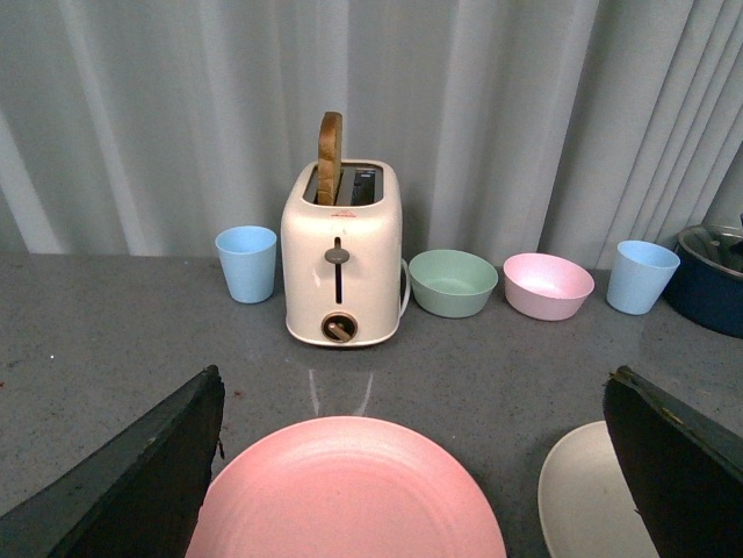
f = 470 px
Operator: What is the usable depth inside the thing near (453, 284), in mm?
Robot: 39
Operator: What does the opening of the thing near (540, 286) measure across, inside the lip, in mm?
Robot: 110
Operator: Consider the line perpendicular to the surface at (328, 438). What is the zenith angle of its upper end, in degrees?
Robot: 46
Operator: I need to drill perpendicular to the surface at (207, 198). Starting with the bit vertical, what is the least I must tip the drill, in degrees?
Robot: 88
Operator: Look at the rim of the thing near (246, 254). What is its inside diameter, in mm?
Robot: 71
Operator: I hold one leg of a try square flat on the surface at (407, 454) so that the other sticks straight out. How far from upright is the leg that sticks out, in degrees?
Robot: 41
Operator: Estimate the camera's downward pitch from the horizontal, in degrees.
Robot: 30
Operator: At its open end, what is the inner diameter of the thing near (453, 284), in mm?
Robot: 118
